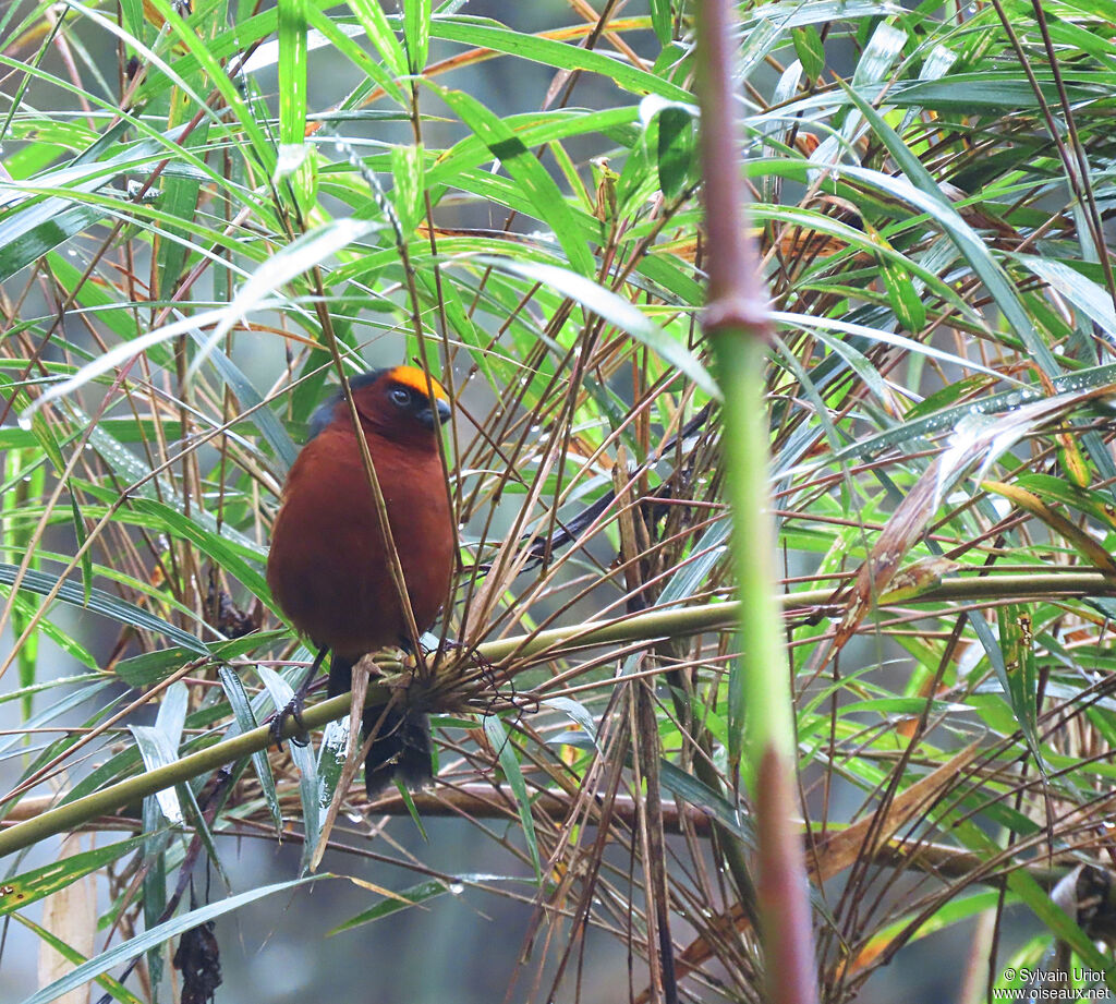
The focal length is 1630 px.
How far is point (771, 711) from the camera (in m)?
0.368
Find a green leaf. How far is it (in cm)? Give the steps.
Location: (613, 314)
Opposite edges: (485, 256), (719, 392)
Size in the image = √((719 − 485)² + (392 − 256)²) = 271 px
True size ≈ 7.5 cm
Depth = focal length × true size / size in the image = 1630 × 7.5 / 271 = 45.1 cm
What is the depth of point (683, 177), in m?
0.549
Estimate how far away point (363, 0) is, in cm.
52.8
